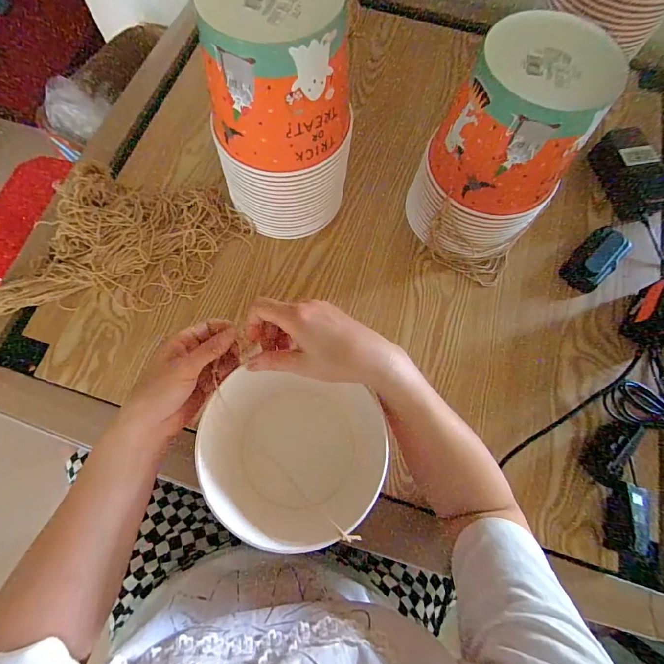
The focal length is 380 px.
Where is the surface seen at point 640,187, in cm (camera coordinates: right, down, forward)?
(44.4, -21.1, 55.5)

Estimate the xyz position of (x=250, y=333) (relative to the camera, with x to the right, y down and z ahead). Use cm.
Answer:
(-7.6, 0.0, 35.0)

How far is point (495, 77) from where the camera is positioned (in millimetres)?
332

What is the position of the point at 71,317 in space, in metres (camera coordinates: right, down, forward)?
(-0.336, -0.020, 0.479)

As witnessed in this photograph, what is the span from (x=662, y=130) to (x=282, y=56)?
0.722 m

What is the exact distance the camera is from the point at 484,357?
0.506 meters

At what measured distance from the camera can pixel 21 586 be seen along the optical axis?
0.298 meters

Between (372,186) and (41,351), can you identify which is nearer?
(41,351)

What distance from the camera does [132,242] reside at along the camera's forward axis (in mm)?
491

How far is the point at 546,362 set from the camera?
20.06 inches

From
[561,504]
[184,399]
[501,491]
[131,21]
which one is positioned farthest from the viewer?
[131,21]

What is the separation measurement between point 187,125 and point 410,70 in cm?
39.9

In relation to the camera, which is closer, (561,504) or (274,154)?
(274,154)

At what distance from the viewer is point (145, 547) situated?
529 mm

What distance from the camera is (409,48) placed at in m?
0.672

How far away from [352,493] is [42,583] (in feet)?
0.943

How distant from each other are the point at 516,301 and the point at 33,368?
0.632 meters

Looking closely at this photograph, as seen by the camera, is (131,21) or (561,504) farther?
(131,21)

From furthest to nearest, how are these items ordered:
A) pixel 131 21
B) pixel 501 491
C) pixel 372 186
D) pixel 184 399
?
pixel 131 21
pixel 372 186
pixel 501 491
pixel 184 399

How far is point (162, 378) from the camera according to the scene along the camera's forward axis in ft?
1.058

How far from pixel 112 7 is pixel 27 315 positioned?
3.126 feet

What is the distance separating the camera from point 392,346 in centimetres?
32.7

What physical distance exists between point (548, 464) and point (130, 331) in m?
0.540
